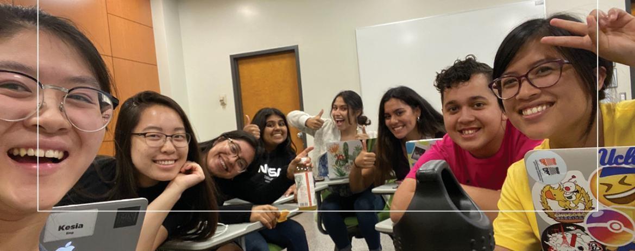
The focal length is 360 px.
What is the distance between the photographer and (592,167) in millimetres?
606

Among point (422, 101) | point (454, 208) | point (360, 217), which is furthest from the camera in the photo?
point (360, 217)

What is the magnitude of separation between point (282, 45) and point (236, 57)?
0.12m

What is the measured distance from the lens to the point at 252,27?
33.6 inches

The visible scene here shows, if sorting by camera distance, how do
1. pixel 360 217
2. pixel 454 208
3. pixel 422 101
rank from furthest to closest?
1. pixel 360 217
2. pixel 422 101
3. pixel 454 208

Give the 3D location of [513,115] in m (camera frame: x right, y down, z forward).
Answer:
(0.32, -0.02, 0.60)

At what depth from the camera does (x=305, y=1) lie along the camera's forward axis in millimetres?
807

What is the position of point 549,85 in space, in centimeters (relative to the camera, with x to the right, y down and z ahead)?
(37, -6, 58)

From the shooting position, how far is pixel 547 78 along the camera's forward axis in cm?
58

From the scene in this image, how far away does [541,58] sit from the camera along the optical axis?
1.90 feet

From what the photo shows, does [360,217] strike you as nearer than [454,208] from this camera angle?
No

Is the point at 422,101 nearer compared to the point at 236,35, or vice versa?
the point at 422,101

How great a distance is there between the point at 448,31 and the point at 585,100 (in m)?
0.25

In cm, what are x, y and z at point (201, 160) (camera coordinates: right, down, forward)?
(-29, 9, 90)

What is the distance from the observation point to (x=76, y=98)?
28.0 inches

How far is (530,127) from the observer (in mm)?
592

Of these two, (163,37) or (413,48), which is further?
(163,37)

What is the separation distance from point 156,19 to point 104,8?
118 millimetres

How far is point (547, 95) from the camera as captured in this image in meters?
0.58

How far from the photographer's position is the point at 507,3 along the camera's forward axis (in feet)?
2.13

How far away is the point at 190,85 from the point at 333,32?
373 millimetres

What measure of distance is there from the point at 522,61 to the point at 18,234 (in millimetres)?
992

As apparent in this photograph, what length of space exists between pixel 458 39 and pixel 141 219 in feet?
2.64
